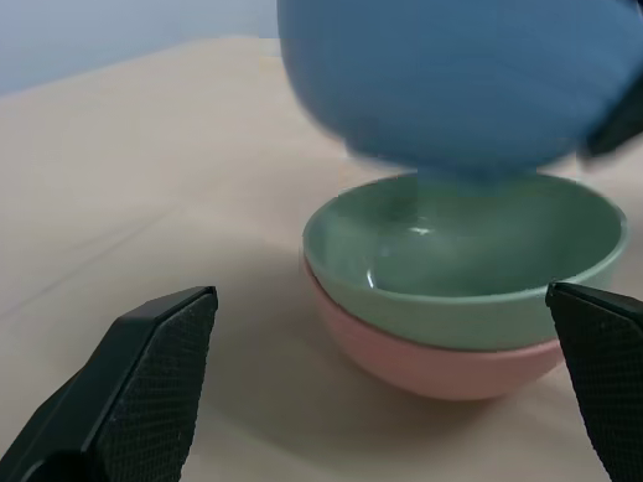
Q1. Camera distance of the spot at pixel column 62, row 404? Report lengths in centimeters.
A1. 6.1 centimetres

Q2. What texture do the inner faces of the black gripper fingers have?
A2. Fine ridged grid texture

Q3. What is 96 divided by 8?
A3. 96 divided by 8 is 12.

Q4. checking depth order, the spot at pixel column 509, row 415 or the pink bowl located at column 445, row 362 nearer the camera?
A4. The pink bowl located at column 445, row 362

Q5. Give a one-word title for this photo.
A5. Bowls

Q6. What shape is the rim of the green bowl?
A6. The rim of the green bowl is round.

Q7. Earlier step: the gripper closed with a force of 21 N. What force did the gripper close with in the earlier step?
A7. The gripper closed with a force of 21 N.

